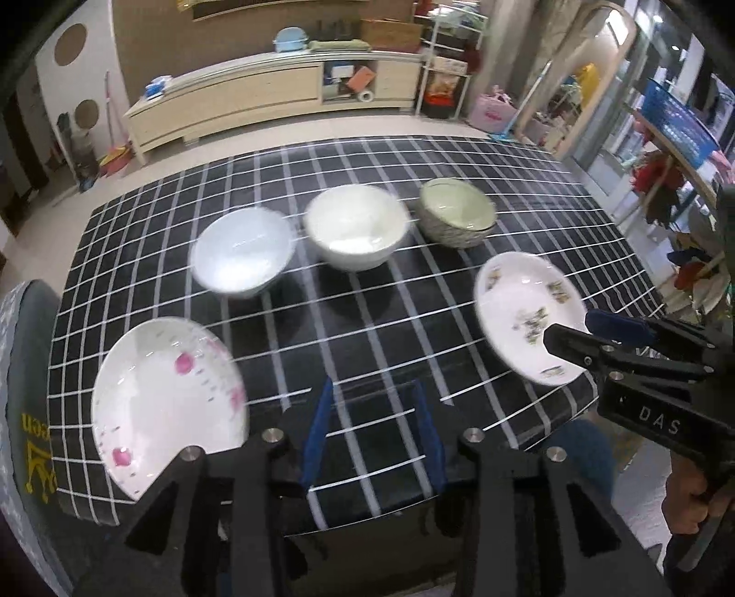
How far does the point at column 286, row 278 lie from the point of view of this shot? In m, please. 0.320 m or so.
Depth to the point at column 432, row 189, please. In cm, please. That's 34.7 cm.
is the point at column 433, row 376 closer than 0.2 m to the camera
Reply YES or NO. NO.
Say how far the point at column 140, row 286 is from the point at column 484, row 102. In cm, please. Roughly 199.6 cm.
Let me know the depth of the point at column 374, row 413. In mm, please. 258 mm from the camera.
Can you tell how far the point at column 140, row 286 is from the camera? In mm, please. That's 293 mm.
